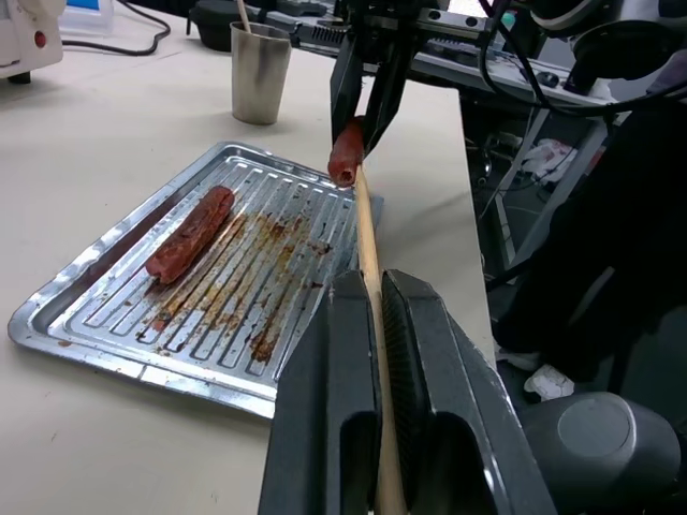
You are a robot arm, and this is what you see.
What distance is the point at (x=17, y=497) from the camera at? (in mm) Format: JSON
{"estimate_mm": 132}
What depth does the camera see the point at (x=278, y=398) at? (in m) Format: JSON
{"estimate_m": 0.063}
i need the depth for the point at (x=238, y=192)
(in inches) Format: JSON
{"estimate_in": 11.8}
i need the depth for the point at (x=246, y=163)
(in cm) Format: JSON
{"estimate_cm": 33.8}
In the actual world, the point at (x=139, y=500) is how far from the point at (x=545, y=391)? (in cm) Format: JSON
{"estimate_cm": 112.7}
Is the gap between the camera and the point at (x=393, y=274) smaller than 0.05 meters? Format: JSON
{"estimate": false}
